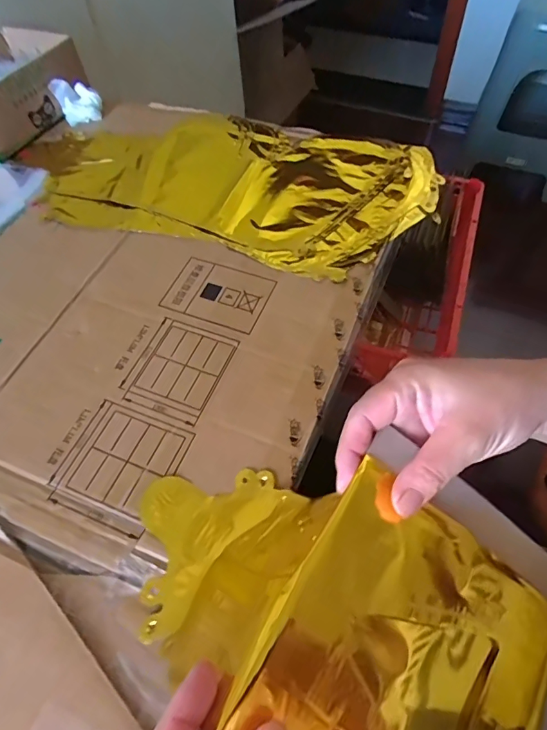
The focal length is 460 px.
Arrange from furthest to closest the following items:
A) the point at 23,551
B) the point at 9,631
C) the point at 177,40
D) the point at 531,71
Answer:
the point at 531,71, the point at 177,40, the point at 23,551, the point at 9,631

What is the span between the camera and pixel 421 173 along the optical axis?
0.501 metres

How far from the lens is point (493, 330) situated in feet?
5.786

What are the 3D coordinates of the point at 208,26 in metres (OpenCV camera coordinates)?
(-0.158, -0.821, 1.112)

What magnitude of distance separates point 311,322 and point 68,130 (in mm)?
446

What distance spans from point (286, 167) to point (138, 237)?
0.608ft

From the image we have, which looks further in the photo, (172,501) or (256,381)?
(256,381)

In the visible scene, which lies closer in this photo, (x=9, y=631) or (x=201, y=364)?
(x=9, y=631)

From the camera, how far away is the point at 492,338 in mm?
1780

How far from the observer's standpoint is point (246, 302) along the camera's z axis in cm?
41.0

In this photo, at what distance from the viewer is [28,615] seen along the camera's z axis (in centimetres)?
28.0

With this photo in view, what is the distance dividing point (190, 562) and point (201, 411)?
109 mm

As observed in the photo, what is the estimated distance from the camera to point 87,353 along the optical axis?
15.16 inches

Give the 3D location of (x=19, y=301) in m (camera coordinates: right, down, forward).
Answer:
(-0.231, -0.058, 0.417)

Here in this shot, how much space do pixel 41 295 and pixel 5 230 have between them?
0.127m

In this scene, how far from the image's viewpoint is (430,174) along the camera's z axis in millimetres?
500

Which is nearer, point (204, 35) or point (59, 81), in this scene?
point (59, 81)

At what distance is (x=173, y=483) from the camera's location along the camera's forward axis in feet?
1.060

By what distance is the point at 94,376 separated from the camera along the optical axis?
1.223 ft

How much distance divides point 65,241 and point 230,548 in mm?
345

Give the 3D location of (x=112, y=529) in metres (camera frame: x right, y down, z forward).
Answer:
(-0.108, 0.110, 0.307)

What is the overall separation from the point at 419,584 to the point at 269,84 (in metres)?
1.699

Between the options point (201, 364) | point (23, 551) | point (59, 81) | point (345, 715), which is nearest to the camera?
point (345, 715)
